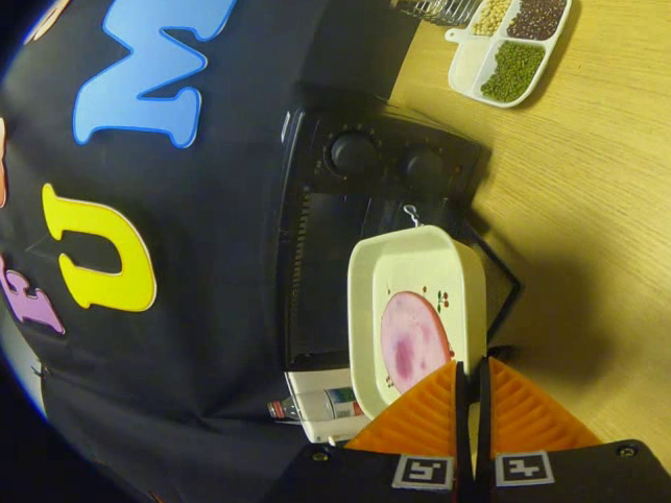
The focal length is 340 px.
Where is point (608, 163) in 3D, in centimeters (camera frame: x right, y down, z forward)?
(17.9, -6.8, 16.2)

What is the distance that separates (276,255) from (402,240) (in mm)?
162

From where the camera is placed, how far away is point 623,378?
6.00 inches

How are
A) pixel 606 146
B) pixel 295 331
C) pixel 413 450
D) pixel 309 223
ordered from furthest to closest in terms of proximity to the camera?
pixel 295 331, pixel 309 223, pixel 606 146, pixel 413 450

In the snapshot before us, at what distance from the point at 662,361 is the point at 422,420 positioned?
6.85 inches

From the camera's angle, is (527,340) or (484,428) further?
(527,340)

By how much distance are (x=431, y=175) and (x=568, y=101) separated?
13.8cm

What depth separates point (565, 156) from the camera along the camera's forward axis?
0.656 ft

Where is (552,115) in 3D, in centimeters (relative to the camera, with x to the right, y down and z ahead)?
(16.7, -12.8, 20.7)

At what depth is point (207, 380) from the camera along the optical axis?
80.2 centimetres

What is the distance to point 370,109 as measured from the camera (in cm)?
27.4

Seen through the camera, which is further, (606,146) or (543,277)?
(543,277)

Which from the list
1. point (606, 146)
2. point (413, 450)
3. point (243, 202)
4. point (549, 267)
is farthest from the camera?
point (243, 202)

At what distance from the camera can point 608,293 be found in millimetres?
169

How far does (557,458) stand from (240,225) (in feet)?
2.108

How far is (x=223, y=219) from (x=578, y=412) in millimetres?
632

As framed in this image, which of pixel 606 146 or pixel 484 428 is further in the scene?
pixel 606 146

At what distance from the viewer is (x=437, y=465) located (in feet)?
0.209

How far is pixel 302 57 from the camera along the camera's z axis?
0.471m

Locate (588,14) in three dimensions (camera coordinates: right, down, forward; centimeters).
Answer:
(18.1, -22.7, 14.7)

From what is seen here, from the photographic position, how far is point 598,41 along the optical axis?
5.78 inches

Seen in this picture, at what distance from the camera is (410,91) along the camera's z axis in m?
0.456

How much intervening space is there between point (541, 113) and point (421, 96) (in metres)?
0.240
